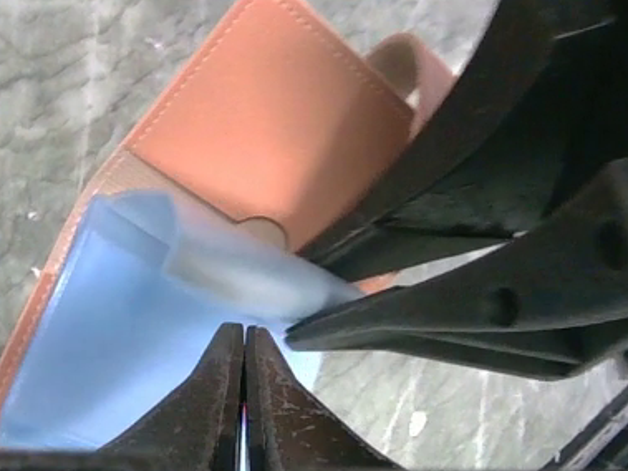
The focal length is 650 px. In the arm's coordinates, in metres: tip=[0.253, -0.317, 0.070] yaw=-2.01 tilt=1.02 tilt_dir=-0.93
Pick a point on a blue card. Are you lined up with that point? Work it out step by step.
Blue card: at (96, 349)
Going straight down, the gripper lands at: (169, 326)
Error right in the image ~ -0.019 m
Error up in the image ~ -0.006 m
Image right, in the arm's axes = (cos(yaw), sin(yaw)) = (cos(-2.01), sin(-2.01)) = (-0.425, -0.905)
Image up, in the arm's axes = (-sin(yaw), cos(yaw)) = (0.905, -0.425)
Move = error right * image right + error up * image up = -0.019 * (-0.425, -0.905) + (-0.006) * (0.905, -0.425) = (0.003, 0.020) m
Goal = tip + move = (0.253, -0.317) + (0.003, 0.020) = (0.256, -0.297) m
Distance to move = sqrt(0.003**2 + 0.020**2) = 0.02022 m
Lined up (within 0.02 m)? 0.02022 >= 0.02, so no
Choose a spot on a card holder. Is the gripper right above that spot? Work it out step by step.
Card holder: at (279, 108)
Going straight down, the gripper lands at: (169, 326)
Error right in the image ~ 0.025 m
Error up in the image ~ 0.060 m
Image right, in the arm's axes = (cos(yaw), sin(yaw)) = (cos(-2.01), sin(-2.01)) = (-0.425, -0.905)
Image up, in the arm's axes = (-sin(yaw), cos(yaw)) = (0.905, -0.425)
Move = error right * image right + error up * image up = 0.025 * (-0.425, -0.905) + 0.060 * (0.905, -0.425) = (0.044, -0.048) m
Goal = tip + move = (0.253, -0.317) + (0.044, -0.048) = (0.297, -0.365) m
Distance to move = sqrt(0.044**2 + (-0.048)**2) = 0.065 m
Lined up (within 0.02 m)? 0.065 >= 0.02, so no
